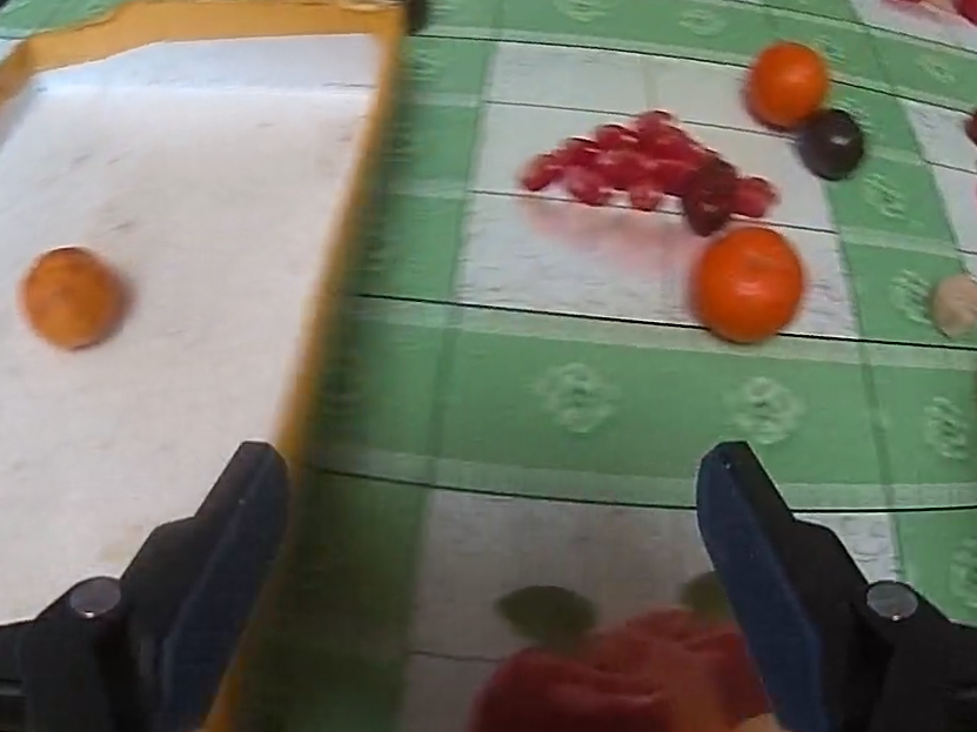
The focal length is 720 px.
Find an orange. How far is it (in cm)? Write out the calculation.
Location: (745, 283)
Edge pixels: (747, 226), (747, 343)
Size in pixels = 343 - 226 = 117 px
True size: about 3.5 cm
Distance from the camera = focal length * true size / size in pixels = 720 * 3.5 / 117 = 21.5 cm
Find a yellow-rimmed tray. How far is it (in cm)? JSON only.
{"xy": [196, 140], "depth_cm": 26.4}
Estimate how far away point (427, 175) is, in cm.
25.5
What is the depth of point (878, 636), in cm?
6.7
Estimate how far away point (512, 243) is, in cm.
23.7
